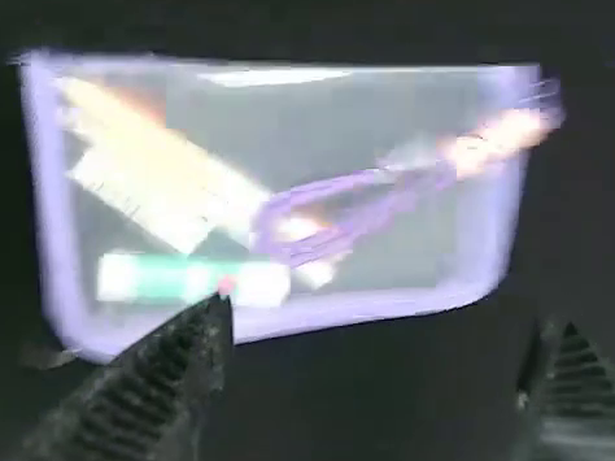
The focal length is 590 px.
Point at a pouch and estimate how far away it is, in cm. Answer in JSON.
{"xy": [265, 117], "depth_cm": 27.9}
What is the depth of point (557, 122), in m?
0.327
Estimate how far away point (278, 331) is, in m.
0.298
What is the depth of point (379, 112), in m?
0.295
